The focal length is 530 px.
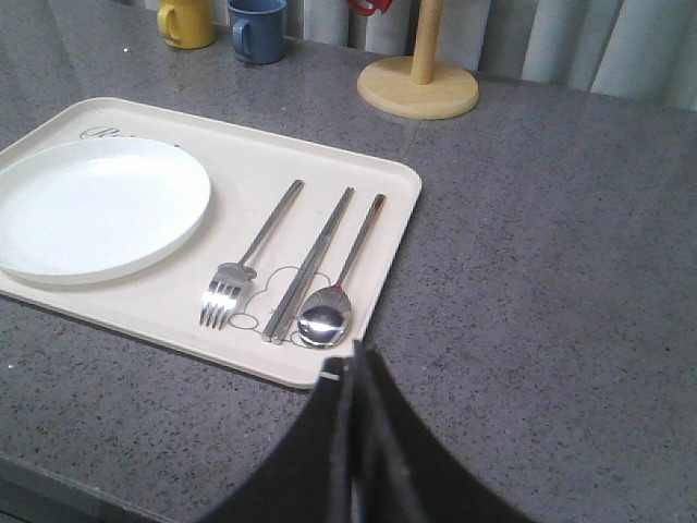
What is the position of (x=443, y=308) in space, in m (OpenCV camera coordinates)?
(0.074, 0.045, 0.403)

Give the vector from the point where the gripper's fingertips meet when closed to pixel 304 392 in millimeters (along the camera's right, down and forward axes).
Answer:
(-29, 61, 230)

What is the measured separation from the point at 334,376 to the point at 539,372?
302 millimetres

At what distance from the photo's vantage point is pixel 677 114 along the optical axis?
654 millimetres

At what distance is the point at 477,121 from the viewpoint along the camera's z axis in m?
0.619

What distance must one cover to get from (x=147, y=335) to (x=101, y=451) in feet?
0.261

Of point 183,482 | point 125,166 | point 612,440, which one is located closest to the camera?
point 183,482

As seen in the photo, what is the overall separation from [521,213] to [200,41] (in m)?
0.491

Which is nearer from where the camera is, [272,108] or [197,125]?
[197,125]

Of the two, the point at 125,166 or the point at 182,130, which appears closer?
the point at 125,166

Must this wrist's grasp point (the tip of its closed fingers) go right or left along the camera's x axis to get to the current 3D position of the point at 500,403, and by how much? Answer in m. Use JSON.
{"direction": "right", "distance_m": 0.097}

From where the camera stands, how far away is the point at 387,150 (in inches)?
22.19

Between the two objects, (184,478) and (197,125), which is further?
(197,125)

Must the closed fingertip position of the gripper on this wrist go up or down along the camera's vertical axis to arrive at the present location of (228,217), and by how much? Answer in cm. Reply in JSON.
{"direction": "up", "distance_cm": 5.9}

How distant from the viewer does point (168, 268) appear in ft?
1.376

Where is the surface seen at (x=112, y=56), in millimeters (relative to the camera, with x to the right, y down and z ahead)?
(-299, -248, 696)

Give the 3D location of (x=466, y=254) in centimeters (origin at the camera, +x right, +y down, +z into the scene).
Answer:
(10.2, 0.5, 45.0)

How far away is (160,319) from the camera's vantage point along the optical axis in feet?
1.255

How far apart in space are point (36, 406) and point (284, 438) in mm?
314

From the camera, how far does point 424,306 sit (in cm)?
40.4

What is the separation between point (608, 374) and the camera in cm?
36.7

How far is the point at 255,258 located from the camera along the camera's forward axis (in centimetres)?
43.4

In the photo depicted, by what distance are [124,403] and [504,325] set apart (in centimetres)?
26.3

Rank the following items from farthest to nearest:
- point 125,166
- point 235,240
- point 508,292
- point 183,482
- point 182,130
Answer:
point 182,130 > point 125,166 > point 235,240 > point 508,292 > point 183,482

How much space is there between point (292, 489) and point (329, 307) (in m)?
0.320

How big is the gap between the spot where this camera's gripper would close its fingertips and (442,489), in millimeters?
51

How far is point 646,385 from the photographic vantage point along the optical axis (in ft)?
1.187
